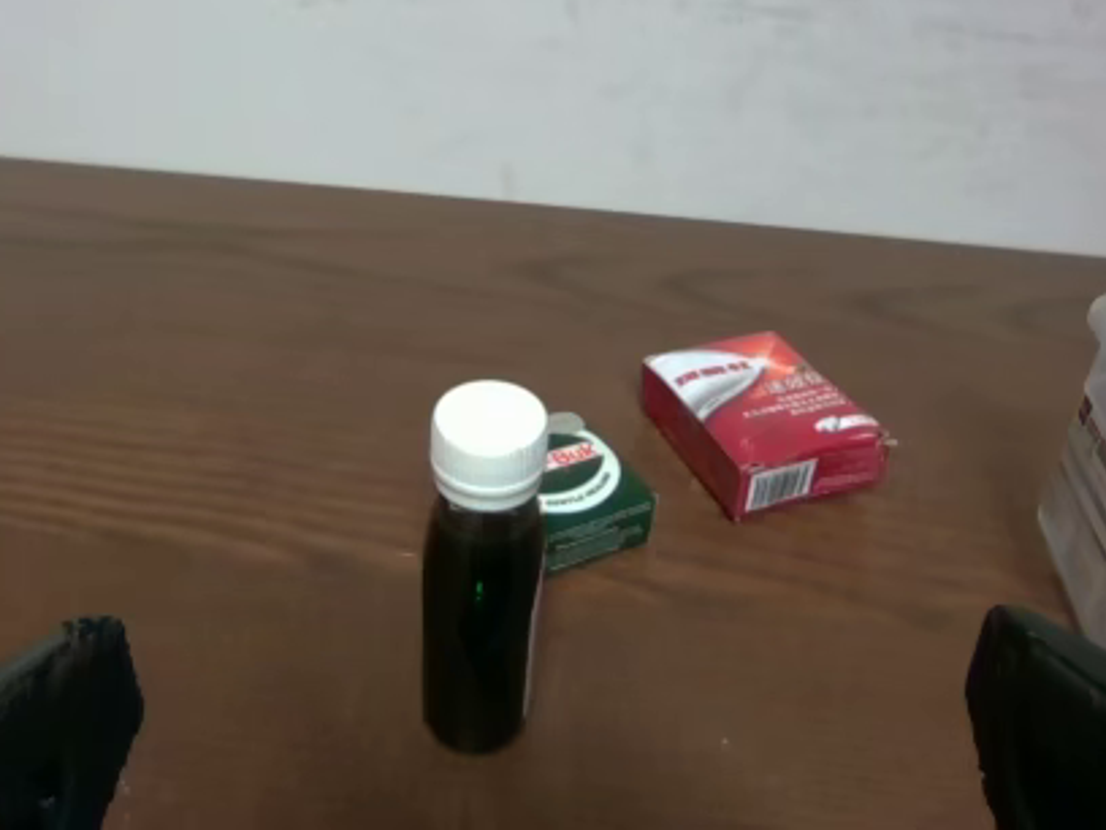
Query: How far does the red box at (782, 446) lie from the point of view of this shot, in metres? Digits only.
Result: 0.349
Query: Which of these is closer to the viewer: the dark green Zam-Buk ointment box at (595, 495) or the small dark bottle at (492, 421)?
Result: small dark bottle
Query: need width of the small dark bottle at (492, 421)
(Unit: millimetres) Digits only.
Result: 31
